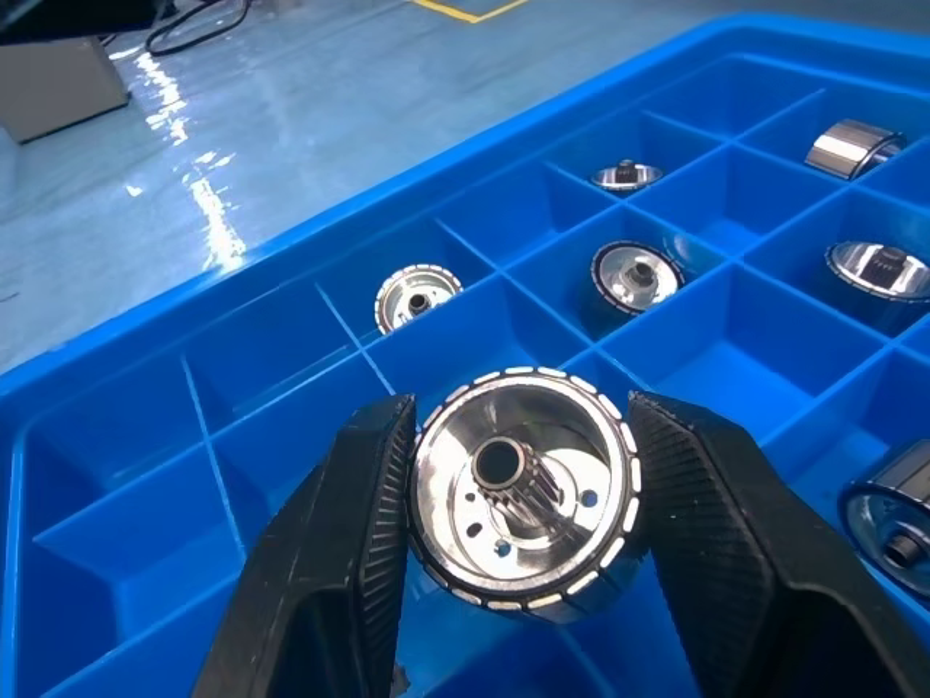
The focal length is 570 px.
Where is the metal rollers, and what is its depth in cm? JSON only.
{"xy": [522, 498], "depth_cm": 8.6}
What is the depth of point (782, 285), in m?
0.17
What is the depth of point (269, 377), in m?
0.22
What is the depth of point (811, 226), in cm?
19.3
